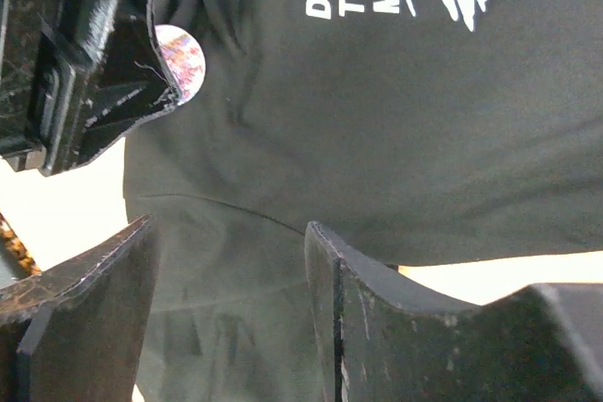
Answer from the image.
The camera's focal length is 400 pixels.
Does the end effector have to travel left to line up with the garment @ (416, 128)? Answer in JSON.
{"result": false}
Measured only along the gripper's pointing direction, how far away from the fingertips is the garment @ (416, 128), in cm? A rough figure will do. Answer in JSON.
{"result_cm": 6}
